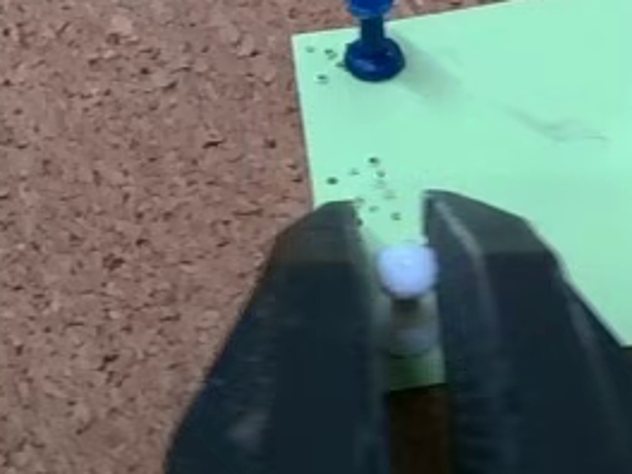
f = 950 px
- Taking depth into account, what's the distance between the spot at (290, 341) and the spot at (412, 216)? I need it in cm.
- ~3.9 centimetres
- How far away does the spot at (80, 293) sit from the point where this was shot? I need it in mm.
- About 107 millimetres.
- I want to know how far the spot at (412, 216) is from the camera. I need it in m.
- It's 0.111 metres away.
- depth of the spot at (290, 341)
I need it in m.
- Approximately 0.076 metres.
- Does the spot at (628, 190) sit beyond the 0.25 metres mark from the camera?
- No
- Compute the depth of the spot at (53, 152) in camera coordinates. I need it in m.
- Depth: 0.116 metres.
